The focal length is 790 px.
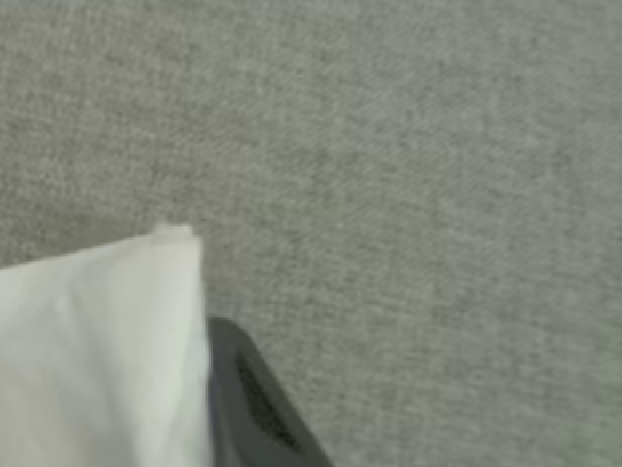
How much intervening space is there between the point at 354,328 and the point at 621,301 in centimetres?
4.5

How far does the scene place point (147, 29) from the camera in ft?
0.37

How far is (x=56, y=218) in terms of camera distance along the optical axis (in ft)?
0.32

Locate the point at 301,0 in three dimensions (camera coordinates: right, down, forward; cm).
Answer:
(-0.2, -3.5, 12.6)

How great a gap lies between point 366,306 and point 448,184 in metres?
0.02

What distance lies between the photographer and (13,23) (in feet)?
0.34

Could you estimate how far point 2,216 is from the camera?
0.10 metres

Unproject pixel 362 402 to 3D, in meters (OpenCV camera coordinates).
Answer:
(0.006, 0.023, 0.113)

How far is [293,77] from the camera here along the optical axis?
12.1 cm

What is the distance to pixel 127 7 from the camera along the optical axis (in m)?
0.11

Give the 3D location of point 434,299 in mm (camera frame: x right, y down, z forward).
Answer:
(16, 10, 122)

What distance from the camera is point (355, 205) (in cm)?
12.0

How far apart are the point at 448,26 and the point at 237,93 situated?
0.04 meters

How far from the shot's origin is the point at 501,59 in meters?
0.14

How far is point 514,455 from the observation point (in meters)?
0.12
